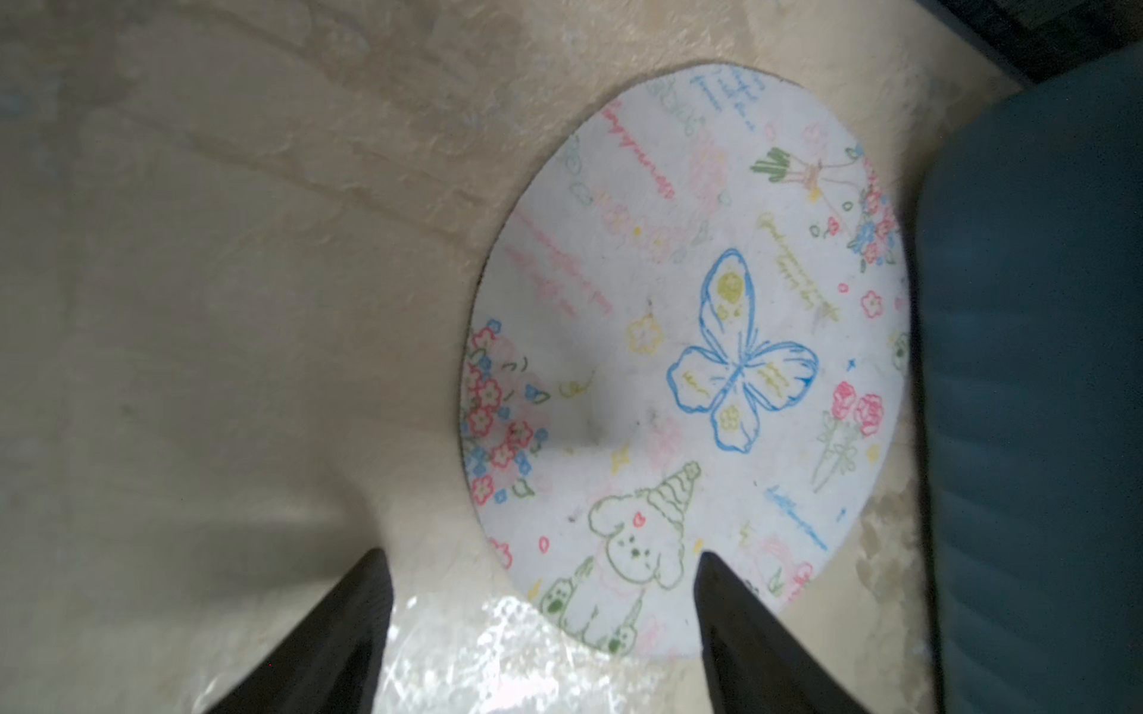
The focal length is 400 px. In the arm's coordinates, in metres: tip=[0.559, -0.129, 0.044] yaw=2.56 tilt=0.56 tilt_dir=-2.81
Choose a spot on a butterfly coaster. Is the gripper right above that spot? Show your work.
Butterfly coaster: pixel (680, 370)
Where the gripper would land: (541, 545)
Error right in the picture ≈ 0.044 m
Error up in the picture ≈ 0.043 m
Picture right, in the arm's axes = (cos(yaw), sin(yaw)) = (cos(2.56), sin(2.56)) = (-0.836, 0.549)
Picture up, in the arm's axes = (-sin(yaw), cos(yaw)) = (-0.549, -0.836)
Move = error right × picture right + error up × picture up = 0.044 × (-0.836, 0.549) + 0.043 × (-0.549, -0.836) = (-0.060, -0.012) m
Goal = tip + move = (0.559, -0.129) + (-0.060, -0.012) = (0.499, -0.141) m
Distance to move = √((-0.060)² + (-0.012)²) = 0.061 m
Lined up (within 0.02 m)? 0.061 ≥ 0.02, so no
